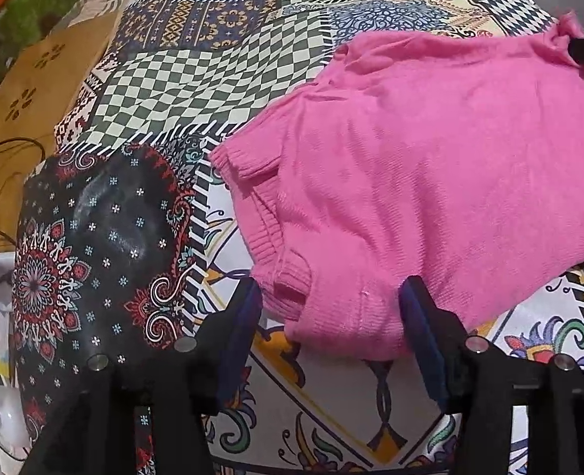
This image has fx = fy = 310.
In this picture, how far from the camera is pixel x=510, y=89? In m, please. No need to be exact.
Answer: about 0.13 metres
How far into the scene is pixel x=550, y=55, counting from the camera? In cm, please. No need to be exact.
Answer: about 13 centimetres
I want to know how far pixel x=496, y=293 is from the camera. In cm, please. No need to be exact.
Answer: about 10 centimetres
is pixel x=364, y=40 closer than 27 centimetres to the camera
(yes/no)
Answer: yes
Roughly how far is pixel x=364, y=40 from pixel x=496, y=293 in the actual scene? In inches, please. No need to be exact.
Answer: about 7 inches
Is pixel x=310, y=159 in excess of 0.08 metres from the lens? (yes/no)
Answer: yes
